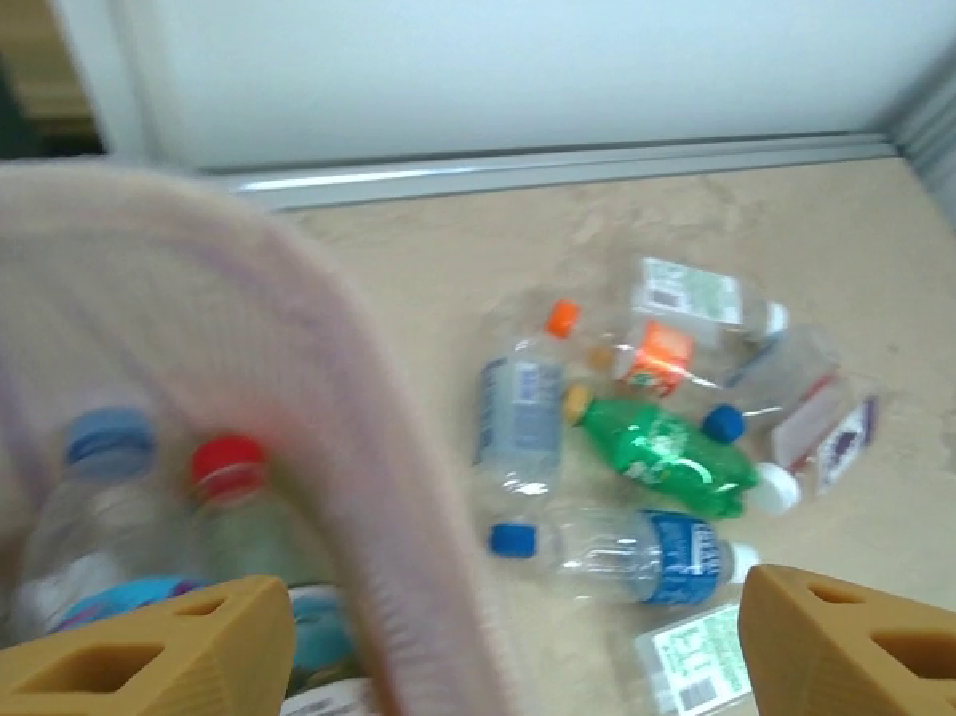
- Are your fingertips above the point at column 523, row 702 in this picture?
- Yes.
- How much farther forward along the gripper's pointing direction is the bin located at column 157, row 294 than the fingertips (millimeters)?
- About 110 mm along the axis.
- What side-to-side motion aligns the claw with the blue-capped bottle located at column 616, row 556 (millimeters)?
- 72 mm to the right to line up with the blue-capped bottle located at column 616, row 556.
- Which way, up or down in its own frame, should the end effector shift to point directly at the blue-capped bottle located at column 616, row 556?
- In the gripper's own frame, pointing straight at the blue-capped bottle located at column 616, row 556 requires the gripper to move down.
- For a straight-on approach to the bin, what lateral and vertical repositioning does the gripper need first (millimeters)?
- Shift it 108 mm to the left and 9 mm up.
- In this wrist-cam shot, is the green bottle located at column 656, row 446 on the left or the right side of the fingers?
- Right, I think.
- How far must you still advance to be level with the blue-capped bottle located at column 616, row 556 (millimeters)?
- Looks like 251 mm.
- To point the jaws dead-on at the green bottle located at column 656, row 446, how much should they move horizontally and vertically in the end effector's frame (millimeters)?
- The in-plane displacement from the gripper axis to the green bottle located at column 656, row 446 amounts to 108 mm to the right and 179 mm down.
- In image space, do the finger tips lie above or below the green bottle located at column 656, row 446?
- The finger tips appear below the green bottle located at column 656, row 446 in the picture.
